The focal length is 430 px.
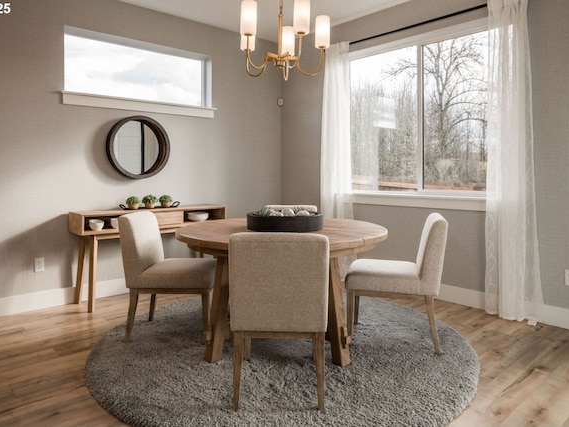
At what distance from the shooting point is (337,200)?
4.31m

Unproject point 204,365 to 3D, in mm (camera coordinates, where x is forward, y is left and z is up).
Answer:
(2342, 433, -822)

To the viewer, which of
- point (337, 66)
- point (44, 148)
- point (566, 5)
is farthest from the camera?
point (337, 66)

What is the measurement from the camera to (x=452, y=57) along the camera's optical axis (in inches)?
145

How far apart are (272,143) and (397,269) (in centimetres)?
276

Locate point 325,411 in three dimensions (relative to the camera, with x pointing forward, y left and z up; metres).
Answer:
(1.88, -0.18, -0.86)

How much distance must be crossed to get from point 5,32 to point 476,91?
12.1 feet

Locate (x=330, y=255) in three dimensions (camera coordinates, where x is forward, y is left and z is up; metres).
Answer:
(2.25, -0.24, -0.22)

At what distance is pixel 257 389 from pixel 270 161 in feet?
10.6

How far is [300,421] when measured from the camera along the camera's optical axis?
181 cm

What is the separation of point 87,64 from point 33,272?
5.91 ft

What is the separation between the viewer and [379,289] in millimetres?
2513

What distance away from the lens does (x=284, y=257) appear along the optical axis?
1871 millimetres

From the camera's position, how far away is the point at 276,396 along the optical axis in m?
2.02

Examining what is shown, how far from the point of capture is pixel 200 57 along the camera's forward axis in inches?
174

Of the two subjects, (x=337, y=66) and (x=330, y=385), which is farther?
(x=337, y=66)

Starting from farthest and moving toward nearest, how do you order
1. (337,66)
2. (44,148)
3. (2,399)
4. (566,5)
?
(337,66), (44,148), (566,5), (2,399)

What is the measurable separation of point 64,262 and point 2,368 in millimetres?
1338

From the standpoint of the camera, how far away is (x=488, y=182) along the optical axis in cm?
326

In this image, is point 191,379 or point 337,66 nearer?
point 191,379

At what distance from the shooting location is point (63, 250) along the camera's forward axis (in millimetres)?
3586

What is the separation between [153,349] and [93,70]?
2.54 m
